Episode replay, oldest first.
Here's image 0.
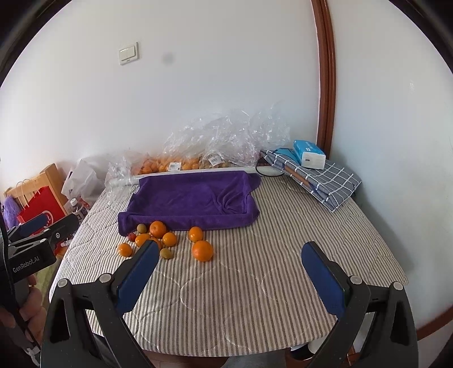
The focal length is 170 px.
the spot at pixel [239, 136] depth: 59.7 centimetres
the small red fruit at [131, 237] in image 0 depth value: 37.2 centimetres
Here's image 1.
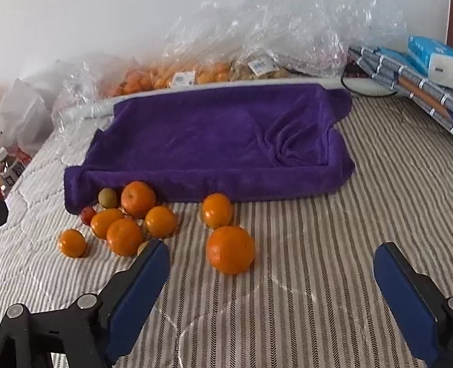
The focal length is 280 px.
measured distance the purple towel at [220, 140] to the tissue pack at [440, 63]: 38.5 centimetres
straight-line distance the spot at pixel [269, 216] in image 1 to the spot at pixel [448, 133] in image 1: 30.9 centimetres
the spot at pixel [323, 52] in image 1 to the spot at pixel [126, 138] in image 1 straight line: 35.6 centimetres
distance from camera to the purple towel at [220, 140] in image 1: 38.9 centimetres
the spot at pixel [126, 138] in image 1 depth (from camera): 43.4 centimetres
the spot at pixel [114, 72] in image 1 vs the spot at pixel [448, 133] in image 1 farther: the spot at pixel [114, 72] in image 1
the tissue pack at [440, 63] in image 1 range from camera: 33.4 centimetres
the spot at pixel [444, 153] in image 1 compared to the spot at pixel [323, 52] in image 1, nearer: the spot at pixel [444, 153] in image 1
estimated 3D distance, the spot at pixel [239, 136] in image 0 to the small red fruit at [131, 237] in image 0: 47.0 centimetres
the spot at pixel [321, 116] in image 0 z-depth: 64.2 centimetres
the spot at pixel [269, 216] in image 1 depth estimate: 28.8 centimetres
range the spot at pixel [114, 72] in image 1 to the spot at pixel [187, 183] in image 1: 36.4 centimetres
